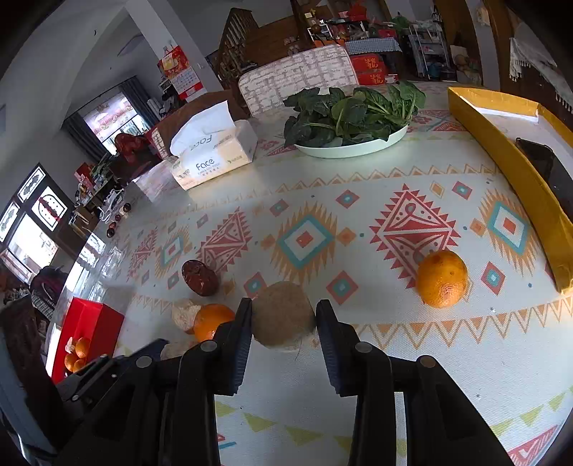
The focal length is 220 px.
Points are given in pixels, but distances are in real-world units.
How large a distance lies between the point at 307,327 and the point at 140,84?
811.5 cm

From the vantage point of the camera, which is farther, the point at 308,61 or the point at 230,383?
the point at 308,61

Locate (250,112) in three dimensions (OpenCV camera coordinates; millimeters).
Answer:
(-121, -501, 700)

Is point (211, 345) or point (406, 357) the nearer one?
point (211, 345)

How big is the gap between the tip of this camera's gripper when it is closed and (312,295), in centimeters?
3.0

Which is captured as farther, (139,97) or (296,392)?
(139,97)

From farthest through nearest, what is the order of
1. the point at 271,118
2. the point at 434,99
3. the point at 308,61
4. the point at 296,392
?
the point at 308,61 > the point at 271,118 > the point at 434,99 > the point at 296,392

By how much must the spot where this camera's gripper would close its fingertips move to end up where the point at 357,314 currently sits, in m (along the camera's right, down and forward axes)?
(0.046, 0.006, 0.000)

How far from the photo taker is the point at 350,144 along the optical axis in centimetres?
21.3

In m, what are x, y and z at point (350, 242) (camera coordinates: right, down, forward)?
(0.052, -0.004, 0.165)

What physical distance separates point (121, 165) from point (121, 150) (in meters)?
0.256

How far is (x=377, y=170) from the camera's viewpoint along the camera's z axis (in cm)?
20.1

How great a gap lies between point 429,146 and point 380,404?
0.853 feet

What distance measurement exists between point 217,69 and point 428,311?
3263 millimetres

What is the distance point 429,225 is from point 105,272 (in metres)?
0.526

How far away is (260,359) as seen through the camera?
0.447 ft

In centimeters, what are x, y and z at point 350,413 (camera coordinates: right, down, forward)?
(3.8, 9.3, 9.4)

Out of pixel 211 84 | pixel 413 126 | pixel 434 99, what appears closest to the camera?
pixel 413 126

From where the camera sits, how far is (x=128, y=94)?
162.10 inches

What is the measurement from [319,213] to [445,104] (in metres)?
0.328

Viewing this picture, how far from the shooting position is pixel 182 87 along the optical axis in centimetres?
185.9

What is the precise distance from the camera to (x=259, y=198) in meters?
0.251

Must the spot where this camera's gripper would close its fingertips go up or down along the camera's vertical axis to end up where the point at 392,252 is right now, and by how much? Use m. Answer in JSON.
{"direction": "up", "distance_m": 0.033}

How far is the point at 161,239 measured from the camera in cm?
29.9

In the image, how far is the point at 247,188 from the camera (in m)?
0.276

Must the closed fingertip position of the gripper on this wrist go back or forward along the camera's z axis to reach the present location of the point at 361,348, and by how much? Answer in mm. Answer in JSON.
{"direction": "back", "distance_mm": 55}

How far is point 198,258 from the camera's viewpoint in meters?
0.229
